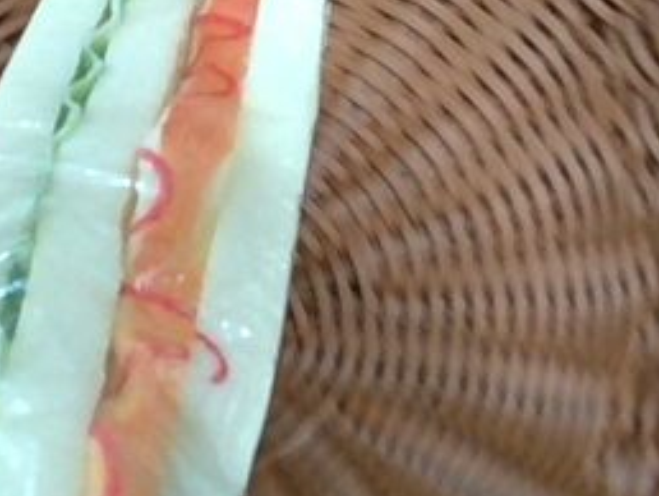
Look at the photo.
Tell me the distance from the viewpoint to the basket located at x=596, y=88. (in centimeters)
I'd say 23.7 centimeters.
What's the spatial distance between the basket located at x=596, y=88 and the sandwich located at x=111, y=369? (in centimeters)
Close to 15.0 centimeters.
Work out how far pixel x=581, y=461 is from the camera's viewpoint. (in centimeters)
25.6 centimeters, roughly.
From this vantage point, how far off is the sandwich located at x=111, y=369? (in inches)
Roughly 5.0 inches.
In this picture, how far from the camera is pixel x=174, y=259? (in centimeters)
It's about 13.8 centimeters away.
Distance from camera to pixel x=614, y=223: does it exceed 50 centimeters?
Nope.
